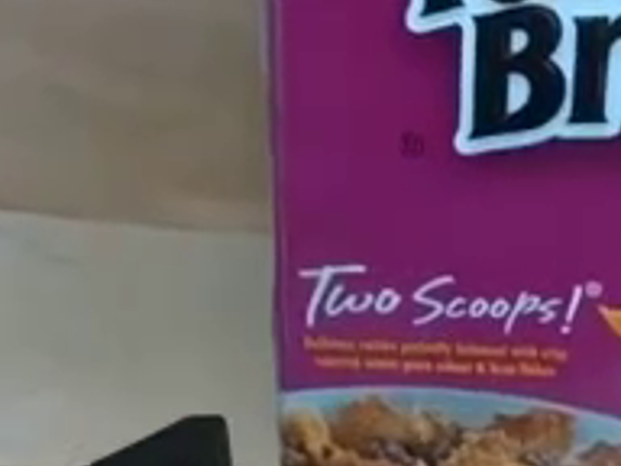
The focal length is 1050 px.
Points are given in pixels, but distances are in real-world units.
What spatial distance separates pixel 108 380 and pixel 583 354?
0.281ft

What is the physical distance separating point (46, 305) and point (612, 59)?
0.330 ft

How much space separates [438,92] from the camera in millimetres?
106

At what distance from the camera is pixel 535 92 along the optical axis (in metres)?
0.104

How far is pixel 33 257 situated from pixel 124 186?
0.061 ft

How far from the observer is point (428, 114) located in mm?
107

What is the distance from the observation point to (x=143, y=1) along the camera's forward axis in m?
0.151

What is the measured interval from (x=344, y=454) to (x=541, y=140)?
4.3 centimetres

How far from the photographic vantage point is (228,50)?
0.151 m

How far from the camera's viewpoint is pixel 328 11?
105 mm

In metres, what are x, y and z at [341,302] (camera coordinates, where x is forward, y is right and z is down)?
(0.115, 0.004, 0.008)

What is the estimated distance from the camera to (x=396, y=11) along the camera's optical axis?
10.4cm

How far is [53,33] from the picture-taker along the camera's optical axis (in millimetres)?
155

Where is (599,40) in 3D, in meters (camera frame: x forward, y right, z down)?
(0.101, 0.029, -0.019)

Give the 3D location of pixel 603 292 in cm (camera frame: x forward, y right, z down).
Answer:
(10.9, 3.1, 0.6)

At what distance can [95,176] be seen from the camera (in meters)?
0.160
